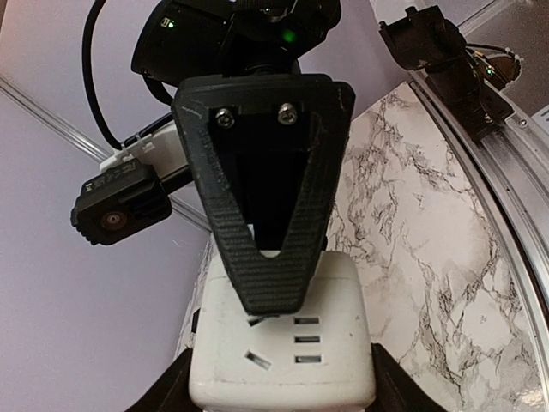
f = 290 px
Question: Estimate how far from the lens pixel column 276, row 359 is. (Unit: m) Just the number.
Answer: 0.078

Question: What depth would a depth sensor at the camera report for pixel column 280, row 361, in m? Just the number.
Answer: 0.077

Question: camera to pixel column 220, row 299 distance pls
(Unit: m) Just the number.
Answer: 0.092

